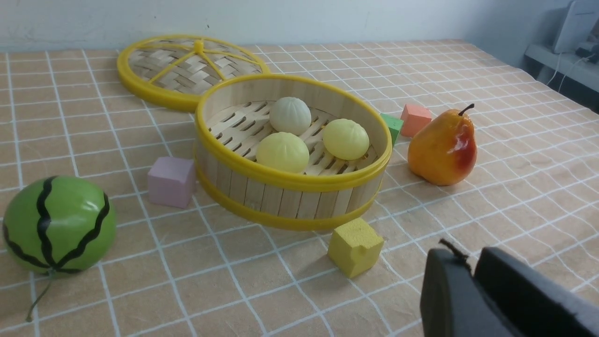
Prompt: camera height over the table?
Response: 293mm.

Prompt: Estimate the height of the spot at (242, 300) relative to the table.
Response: 0mm.

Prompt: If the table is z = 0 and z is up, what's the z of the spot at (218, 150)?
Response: 62mm.

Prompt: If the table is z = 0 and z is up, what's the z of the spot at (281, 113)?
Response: 60mm.

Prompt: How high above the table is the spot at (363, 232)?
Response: 38mm.

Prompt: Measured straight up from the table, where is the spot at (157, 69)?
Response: 26mm.

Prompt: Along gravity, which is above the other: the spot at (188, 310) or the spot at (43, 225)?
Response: The spot at (43, 225).

